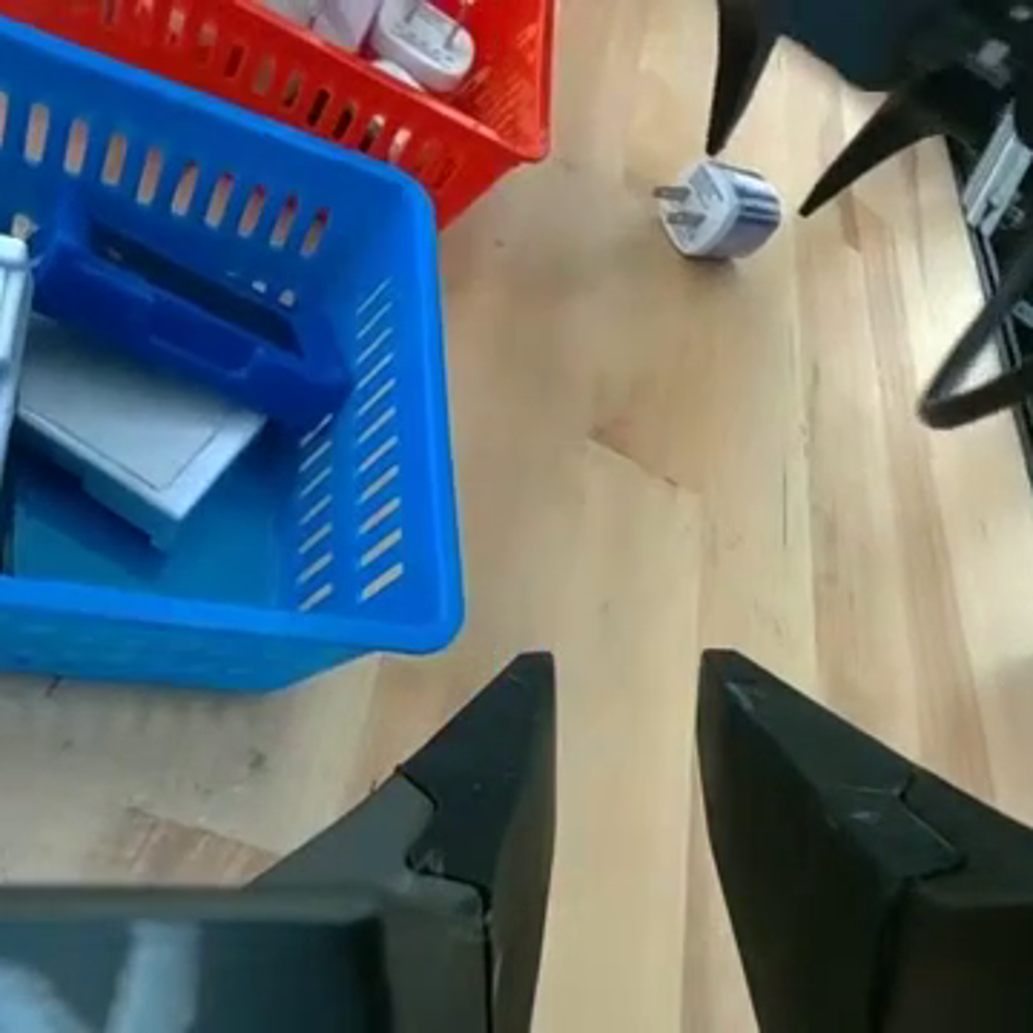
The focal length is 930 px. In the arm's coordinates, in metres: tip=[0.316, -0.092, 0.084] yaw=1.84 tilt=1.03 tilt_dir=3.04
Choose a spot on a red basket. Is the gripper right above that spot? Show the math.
Red basket: at (216, 44)
Where the gripper would land: (332, 864)
Gap right in the picture ≈ -0.066 m
Gap up in the picture ≈ 0.170 m
Picture right, in the arm's axes = (cos(yaw), sin(yaw)) = (cos(1.84), sin(1.84)) = (-0.266, 0.964)
Picture up, in the arm's axes = (-sin(yaw), cos(yaw)) = (-0.964, -0.266)
Move = gap right * picture right + gap up * picture up = -0.066 * (-0.266, 0.964) + 0.170 * (-0.964, -0.266) = (-0.146, -0.109) m
Goal = tip + move = (0.316, -0.092) + (-0.146, -0.109) = (0.170, -0.201) m
Length of the move = sqrt((-0.146)^2 + (-0.109)^2) = 0.182 m
Lined up (within 0.02 m)? 0.182 >= 0.02, so no
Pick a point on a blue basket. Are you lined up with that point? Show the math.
Blue basket: at (340, 563)
Where the gripper would land: (332, 864)
Gap right in the picture ≈ -0.014 m
Gap up in the picture ≈ 0.052 m
Picture right, in the arm's axes = (cos(yaw), sin(yaw)) = (cos(1.84), sin(1.84)) = (-0.266, 0.964)
Picture up, in the arm's axes = (-sin(yaw), cos(yaw)) = (-0.964, -0.266)
Move = gap right * picture right + gap up * picture up = -0.014 * (-0.266, 0.964) + 0.052 * (-0.964, -0.266) = (-0.046, -0.027) m
Goal = tip + move = (0.316, -0.092) + (-0.046, -0.027) = (0.270, -0.119) m
Length of the move = sqrt((-0.046)^2 + (-0.027)^2) = 0.053 m
Lined up (within 0.02 m)? 0.053 >= 0.02, so no
